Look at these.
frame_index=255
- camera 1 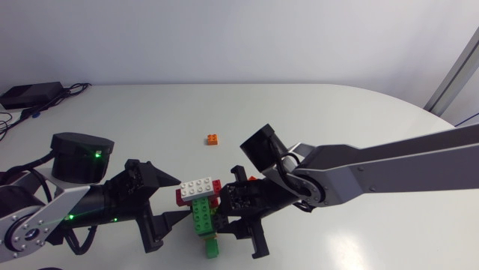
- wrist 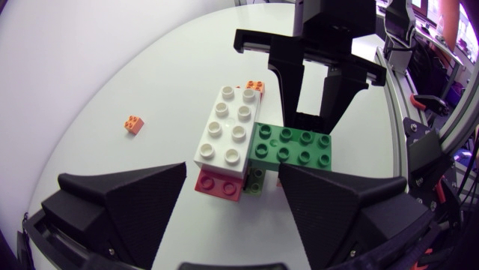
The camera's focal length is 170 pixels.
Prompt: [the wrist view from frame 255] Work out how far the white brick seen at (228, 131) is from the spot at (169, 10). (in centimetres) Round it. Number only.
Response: 89

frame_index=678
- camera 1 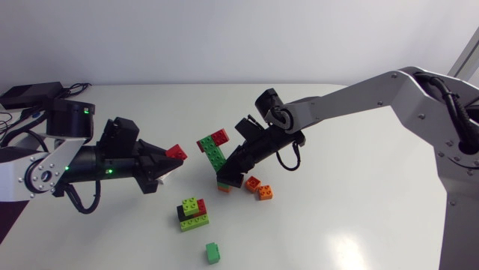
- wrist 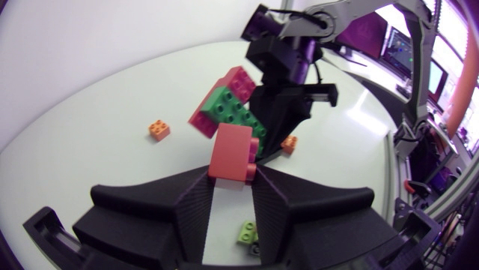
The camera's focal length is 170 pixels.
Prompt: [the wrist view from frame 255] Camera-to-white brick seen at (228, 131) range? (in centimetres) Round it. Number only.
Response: 11

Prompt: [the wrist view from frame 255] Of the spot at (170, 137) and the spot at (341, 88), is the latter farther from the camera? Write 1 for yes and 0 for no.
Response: 0

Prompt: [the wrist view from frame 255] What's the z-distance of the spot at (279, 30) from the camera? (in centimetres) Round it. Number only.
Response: 49

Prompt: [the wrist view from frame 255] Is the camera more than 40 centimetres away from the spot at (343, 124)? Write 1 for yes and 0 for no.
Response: 0

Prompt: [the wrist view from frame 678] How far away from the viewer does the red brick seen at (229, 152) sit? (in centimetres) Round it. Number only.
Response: 10

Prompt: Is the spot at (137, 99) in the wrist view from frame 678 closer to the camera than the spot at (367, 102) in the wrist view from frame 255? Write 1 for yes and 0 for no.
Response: 0

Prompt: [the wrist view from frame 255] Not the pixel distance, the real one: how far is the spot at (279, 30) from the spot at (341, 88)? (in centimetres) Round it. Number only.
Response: 46

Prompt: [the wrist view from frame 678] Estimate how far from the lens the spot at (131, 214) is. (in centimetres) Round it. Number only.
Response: 4

